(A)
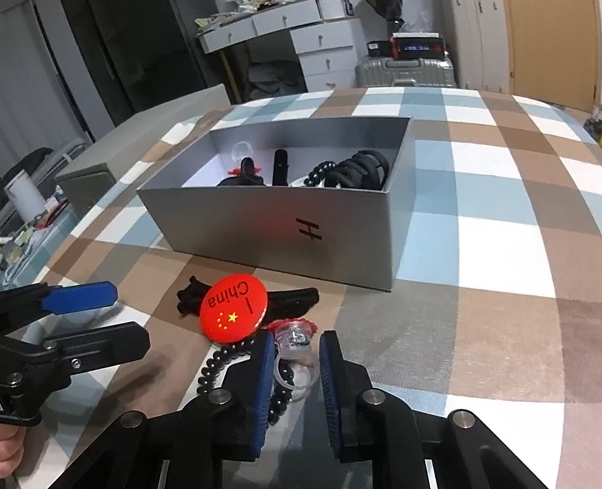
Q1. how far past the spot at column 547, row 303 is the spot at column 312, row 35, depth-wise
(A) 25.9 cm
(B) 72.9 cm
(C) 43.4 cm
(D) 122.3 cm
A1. D

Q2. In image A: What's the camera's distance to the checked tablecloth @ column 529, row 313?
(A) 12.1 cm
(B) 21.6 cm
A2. A

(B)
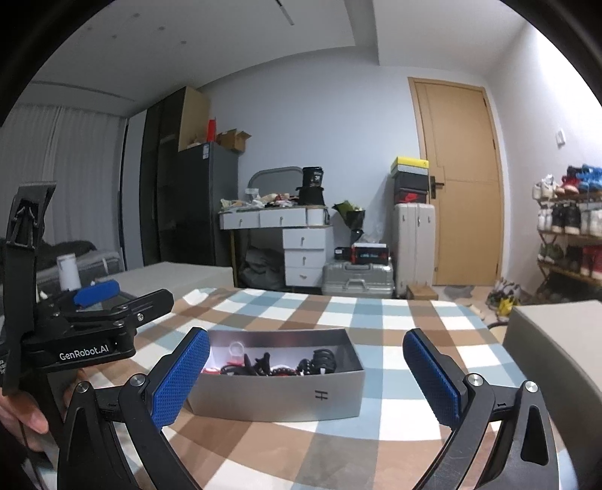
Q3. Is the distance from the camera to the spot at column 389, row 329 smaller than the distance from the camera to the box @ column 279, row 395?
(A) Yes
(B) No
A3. B

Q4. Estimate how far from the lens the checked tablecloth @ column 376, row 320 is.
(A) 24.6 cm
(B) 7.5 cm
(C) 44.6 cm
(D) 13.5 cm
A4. C

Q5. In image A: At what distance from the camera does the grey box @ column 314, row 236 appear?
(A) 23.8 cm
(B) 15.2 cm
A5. B

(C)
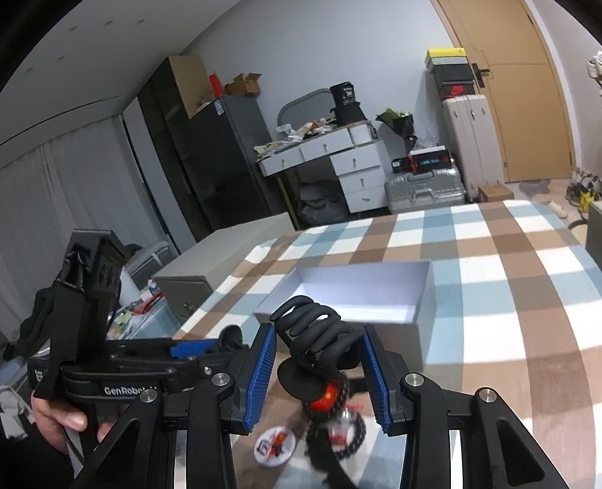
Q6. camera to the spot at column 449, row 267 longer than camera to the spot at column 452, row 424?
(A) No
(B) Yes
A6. B

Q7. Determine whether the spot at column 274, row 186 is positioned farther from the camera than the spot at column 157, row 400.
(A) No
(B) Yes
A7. B

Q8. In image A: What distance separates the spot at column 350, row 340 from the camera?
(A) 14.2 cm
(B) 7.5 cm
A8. A

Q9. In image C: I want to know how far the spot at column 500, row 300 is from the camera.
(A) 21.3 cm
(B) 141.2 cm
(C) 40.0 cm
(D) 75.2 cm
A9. A

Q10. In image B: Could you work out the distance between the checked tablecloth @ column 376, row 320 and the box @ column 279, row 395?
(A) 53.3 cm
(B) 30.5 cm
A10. B

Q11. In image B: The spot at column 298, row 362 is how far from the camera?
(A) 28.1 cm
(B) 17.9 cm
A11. A

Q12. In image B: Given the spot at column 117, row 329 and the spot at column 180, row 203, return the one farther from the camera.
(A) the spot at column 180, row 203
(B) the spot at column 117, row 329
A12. A

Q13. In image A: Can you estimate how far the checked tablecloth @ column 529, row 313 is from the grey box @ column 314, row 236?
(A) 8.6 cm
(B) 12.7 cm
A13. B

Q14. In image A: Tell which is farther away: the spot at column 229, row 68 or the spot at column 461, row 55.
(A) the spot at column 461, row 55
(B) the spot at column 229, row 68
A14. B

